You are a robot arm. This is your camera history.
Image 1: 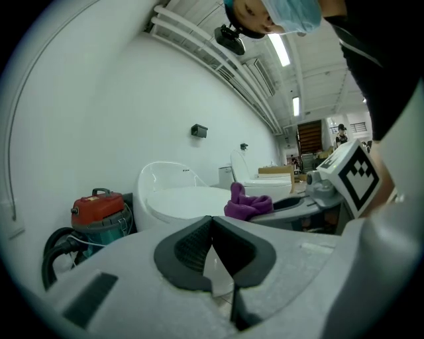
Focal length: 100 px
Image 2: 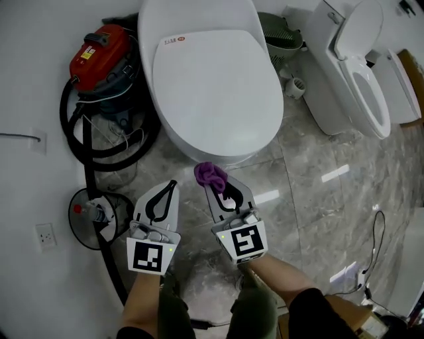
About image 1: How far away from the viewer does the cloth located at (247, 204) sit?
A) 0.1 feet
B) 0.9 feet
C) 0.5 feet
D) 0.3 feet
C) 0.5 feet

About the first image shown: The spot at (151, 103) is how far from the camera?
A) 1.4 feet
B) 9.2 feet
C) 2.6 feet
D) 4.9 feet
C) 2.6 feet

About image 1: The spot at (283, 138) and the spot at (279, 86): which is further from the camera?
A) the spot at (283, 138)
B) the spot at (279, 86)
A) the spot at (283, 138)

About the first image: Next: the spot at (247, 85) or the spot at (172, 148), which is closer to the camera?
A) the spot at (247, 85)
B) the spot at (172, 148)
B) the spot at (172, 148)

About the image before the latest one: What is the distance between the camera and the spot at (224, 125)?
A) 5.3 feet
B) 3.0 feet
A) 5.3 feet

